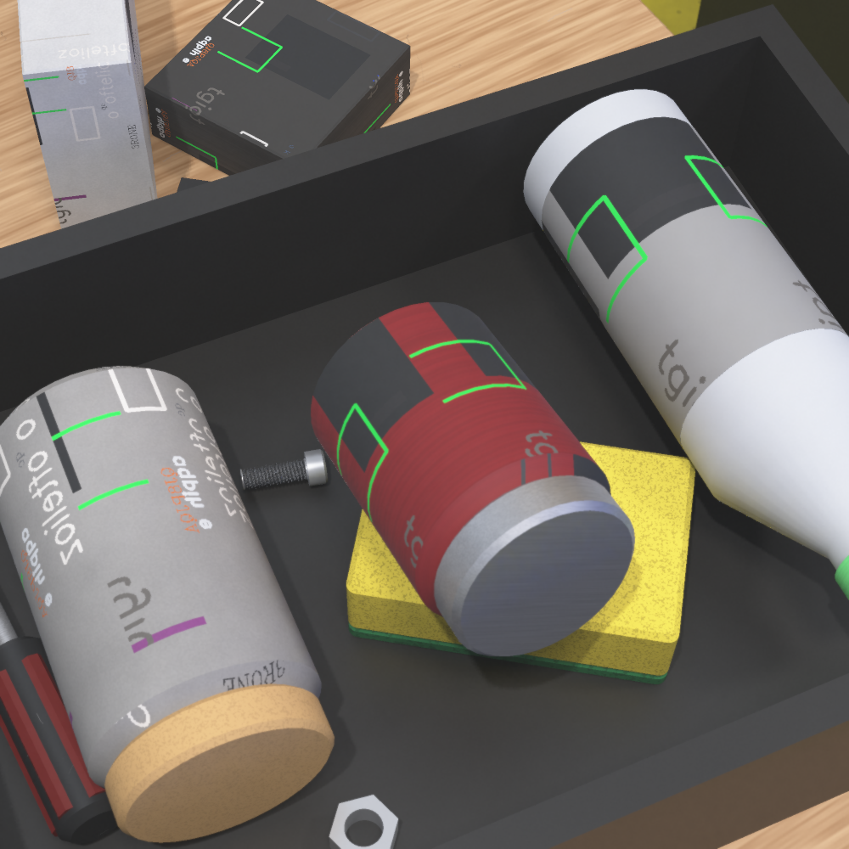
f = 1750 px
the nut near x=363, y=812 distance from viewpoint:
55.0 cm
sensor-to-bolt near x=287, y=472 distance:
61.5 cm
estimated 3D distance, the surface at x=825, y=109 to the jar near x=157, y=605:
30.0 cm
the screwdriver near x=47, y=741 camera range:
54.2 cm
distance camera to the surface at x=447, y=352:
52.7 cm
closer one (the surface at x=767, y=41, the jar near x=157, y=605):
the jar near x=157, y=605
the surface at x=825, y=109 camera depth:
62.6 cm
